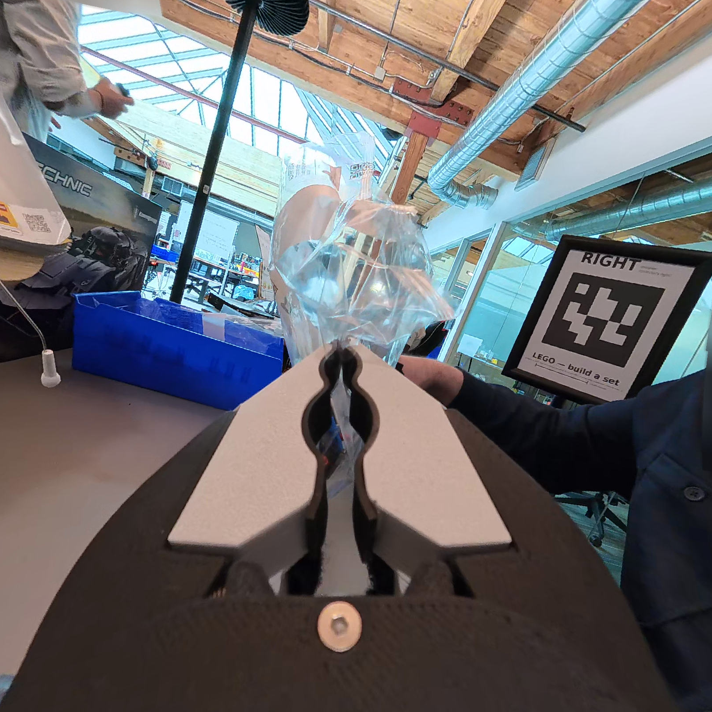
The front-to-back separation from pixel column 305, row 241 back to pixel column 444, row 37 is 3.34 m.
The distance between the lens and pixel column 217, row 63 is 5.19 m.
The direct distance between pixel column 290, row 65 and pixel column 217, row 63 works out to 2.10 m.
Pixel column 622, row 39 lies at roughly 2.89 m from the camera.
